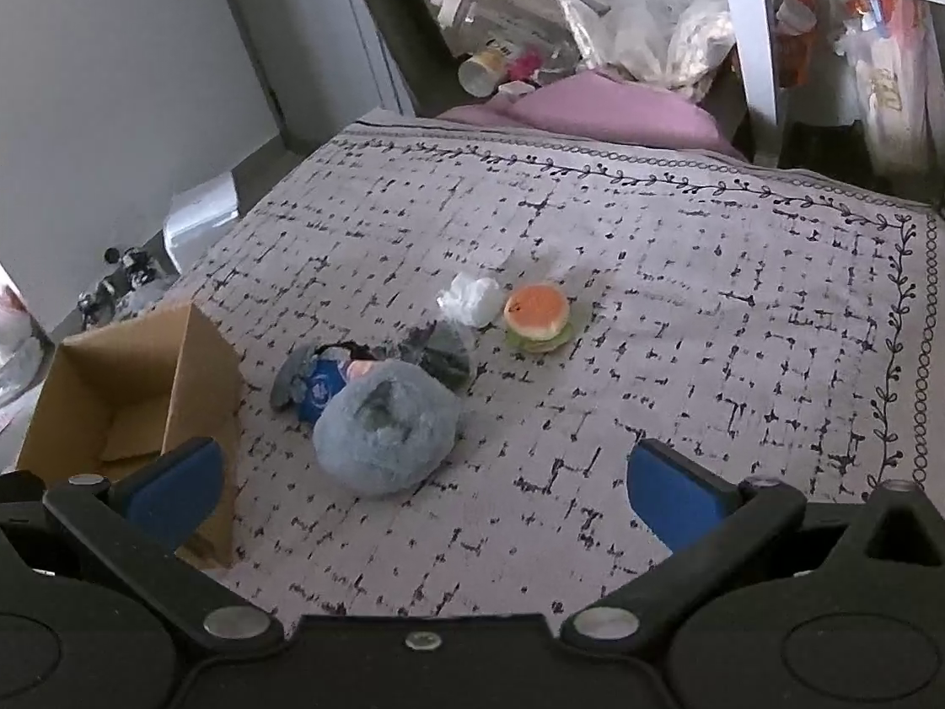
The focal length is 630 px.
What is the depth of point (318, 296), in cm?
60.3
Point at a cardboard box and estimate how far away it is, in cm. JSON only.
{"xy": [126, 390], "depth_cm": 54.2}
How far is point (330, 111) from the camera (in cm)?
170.1
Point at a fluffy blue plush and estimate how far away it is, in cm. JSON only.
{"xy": [389, 428], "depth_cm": 38.6}
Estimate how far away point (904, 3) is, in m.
0.581
